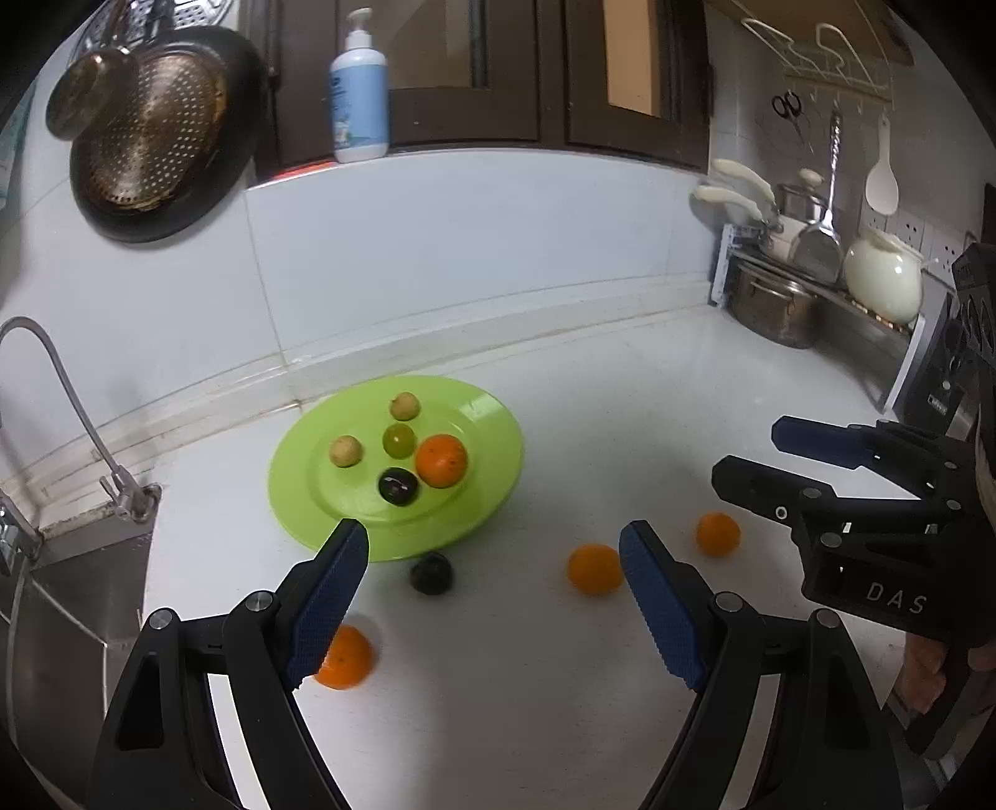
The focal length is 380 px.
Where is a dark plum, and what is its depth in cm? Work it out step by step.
Position in the image: (431, 572)
Edges: (409, 574), (454, 574)
Size in the image = 454 - 409 = 45 px
Actual size ≈ 2.7 cm
Distance from the camera = focal length × actual size / size in the image = 380 × 2.7 / 45 = 22.8 cm
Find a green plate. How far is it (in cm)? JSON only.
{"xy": [492, 437], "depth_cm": 32.4}
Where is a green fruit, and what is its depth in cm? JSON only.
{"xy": [399, 440], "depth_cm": 31.3}
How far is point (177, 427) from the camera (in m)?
0.332
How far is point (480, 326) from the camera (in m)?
0.454
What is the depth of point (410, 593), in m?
0.226
